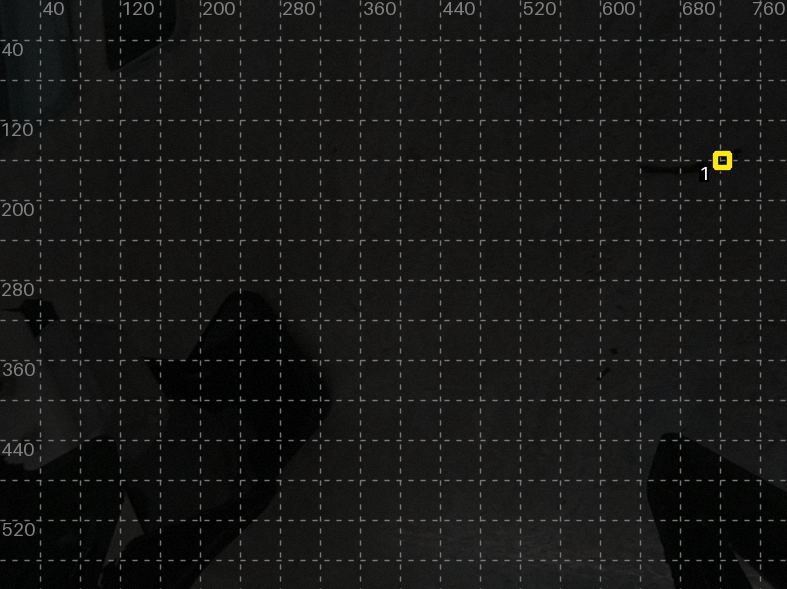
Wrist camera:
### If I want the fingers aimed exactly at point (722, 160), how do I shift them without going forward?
9.5 cm to the right; 3.3 cm up

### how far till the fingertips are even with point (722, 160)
8.1 cm

